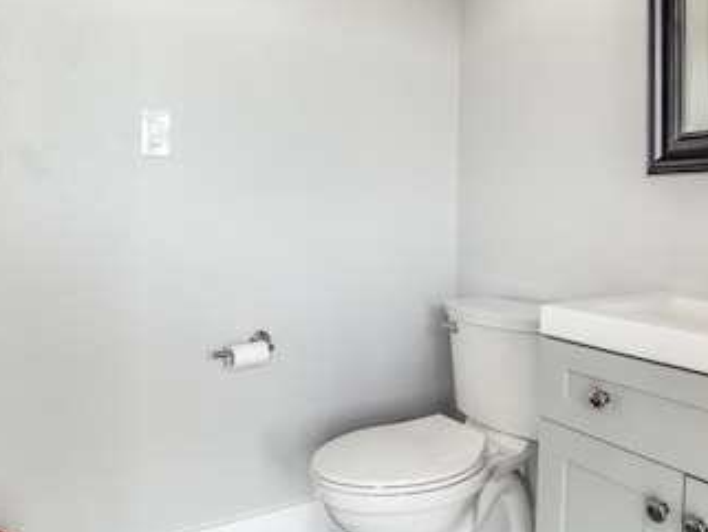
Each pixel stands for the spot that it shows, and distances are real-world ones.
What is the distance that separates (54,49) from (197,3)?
391mm

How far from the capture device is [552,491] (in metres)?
1.23

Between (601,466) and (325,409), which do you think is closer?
(601,466)

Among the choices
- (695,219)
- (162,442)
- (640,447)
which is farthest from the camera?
(162,442)

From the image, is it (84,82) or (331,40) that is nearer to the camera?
(84,82)

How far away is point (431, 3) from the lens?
201 cm

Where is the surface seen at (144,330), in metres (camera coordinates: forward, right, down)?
(1.64, -0.55, 0.16)

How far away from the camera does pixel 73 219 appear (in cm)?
153

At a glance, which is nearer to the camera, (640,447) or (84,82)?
(640,447)

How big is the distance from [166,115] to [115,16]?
27 centimetres

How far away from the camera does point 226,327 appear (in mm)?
1746

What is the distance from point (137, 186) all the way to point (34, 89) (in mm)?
329

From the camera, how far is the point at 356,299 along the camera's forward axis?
1.96 m

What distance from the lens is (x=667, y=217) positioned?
1.44m

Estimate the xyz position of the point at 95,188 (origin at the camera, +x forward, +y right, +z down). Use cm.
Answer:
(154, -65, -20)

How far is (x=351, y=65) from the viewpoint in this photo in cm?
188

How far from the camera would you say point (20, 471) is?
1.54 meters

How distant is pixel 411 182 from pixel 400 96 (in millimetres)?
292

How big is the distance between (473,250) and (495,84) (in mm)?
563

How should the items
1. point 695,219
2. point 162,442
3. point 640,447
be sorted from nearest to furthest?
point 640,447
point 695,219
point 162,442

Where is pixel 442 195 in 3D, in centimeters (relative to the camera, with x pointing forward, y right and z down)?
(210, 31, -26)

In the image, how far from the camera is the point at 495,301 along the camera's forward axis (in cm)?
183

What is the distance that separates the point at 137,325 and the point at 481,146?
1210 mm
